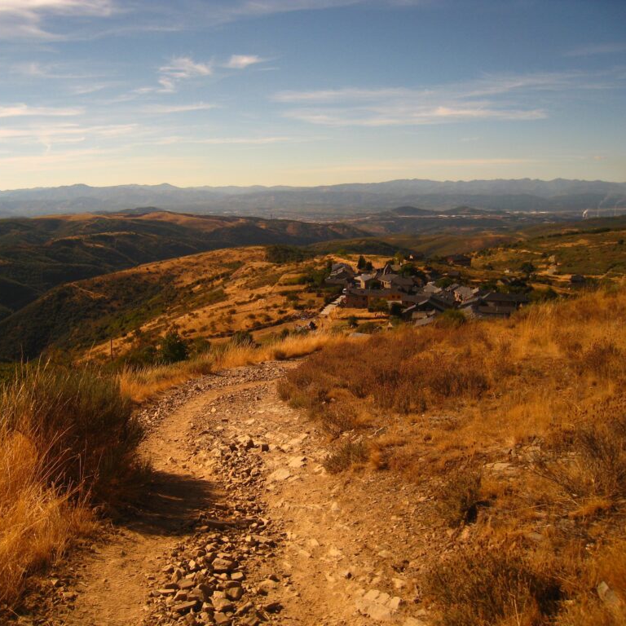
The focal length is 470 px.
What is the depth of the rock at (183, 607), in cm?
332.2
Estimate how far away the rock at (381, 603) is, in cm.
324.2
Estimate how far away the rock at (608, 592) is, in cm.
258.8
